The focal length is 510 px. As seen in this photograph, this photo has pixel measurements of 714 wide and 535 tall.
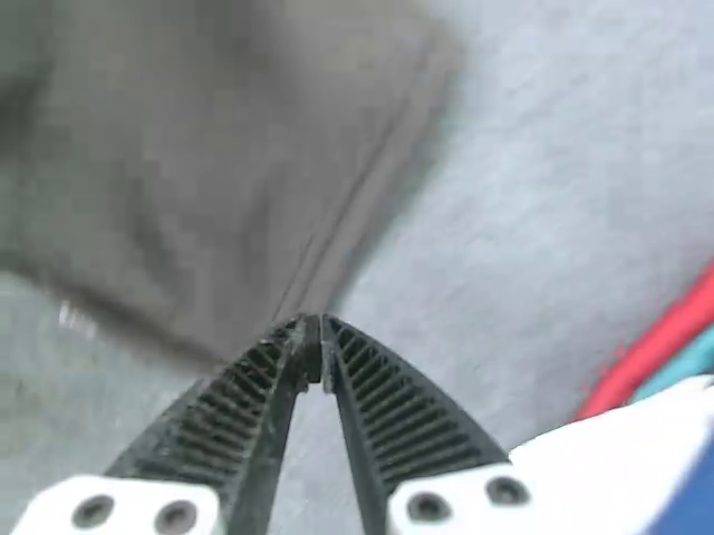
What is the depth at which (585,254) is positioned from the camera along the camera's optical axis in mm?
210

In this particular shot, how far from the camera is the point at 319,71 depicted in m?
0.194

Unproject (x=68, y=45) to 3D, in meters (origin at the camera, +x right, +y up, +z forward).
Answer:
(-0.104, 0.080, 0.186)

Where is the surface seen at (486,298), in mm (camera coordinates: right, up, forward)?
(56, -15, 208)

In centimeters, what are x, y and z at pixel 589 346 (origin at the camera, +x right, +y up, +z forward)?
(10.0, -3.5, 21.4)

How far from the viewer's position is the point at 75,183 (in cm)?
19.2

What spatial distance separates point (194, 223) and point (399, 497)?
14.8cm

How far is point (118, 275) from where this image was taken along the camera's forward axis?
196 mm

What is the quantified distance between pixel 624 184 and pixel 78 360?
0.751ft

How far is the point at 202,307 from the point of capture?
0.200 meters

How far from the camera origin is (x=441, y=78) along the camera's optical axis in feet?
0.651

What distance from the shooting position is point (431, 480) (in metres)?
0.078

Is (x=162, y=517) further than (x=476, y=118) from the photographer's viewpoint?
No

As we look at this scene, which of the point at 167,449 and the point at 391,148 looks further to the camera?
the point at 391,148

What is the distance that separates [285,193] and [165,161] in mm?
46

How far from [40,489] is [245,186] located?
146mm

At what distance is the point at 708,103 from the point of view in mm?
208

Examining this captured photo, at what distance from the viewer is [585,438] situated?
7.69 inches

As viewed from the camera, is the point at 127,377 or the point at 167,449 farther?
the point at 127,377

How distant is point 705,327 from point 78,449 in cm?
25.6

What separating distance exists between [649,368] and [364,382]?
156mm
